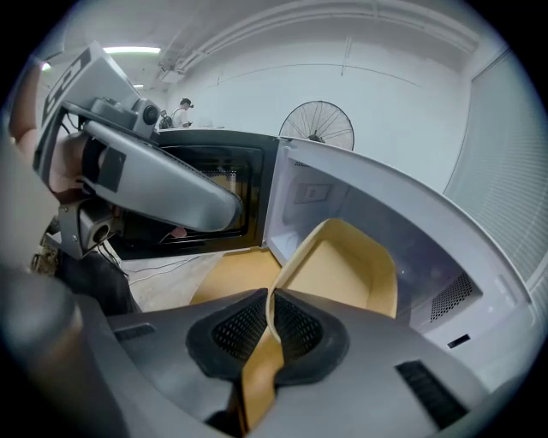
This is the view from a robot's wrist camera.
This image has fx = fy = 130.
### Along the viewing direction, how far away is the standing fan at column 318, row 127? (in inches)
40.0

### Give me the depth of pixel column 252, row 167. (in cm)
19.4

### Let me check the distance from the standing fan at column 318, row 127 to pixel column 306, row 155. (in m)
1.223

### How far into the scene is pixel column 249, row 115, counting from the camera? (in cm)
172.0

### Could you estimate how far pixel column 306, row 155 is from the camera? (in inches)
6.3

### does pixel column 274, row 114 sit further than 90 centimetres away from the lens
yes

